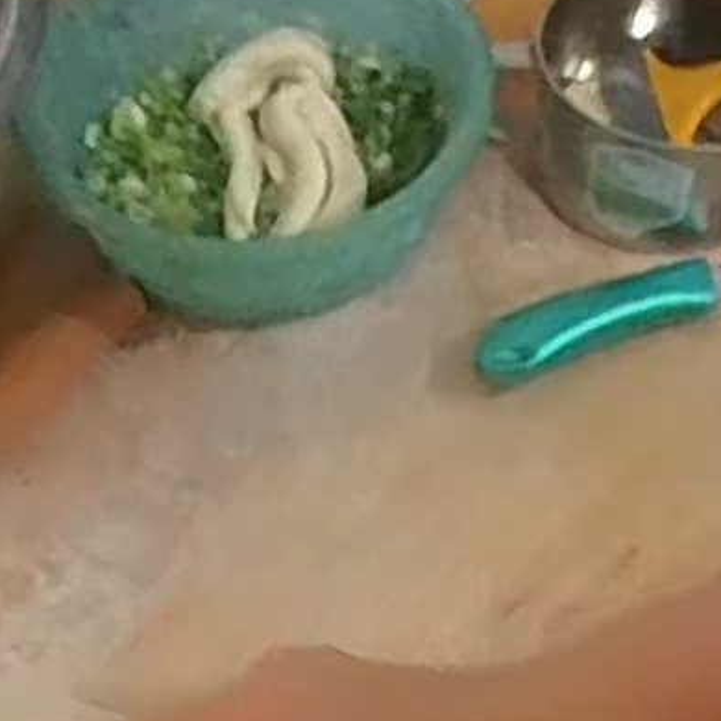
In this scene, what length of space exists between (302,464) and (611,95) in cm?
26.5

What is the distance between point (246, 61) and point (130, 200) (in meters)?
0.097

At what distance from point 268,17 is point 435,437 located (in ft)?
0.834

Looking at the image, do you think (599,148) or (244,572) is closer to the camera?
(244,572)

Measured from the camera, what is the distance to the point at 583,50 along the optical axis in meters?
0.807

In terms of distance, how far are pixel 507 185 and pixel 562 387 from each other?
0.139 meters

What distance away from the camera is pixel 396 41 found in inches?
30.86

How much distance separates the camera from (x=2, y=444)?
677 mm

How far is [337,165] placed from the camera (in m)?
0.741

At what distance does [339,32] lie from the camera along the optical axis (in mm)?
783

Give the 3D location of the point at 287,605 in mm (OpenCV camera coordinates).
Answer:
(-31, 103, 610)

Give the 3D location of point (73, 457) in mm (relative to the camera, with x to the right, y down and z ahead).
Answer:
(-134, 46, 682)

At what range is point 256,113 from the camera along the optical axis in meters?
0.780

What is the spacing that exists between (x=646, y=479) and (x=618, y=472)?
0.013 metres

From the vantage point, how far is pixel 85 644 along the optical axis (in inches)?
23.82

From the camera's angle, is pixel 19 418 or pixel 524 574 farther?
pixel 19 418

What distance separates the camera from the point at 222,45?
78.8 cm

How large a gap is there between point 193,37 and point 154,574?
0.999 feet

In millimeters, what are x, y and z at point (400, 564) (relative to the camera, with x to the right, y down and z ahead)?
(17, 88, 626)

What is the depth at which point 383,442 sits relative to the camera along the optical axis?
0.675 metres
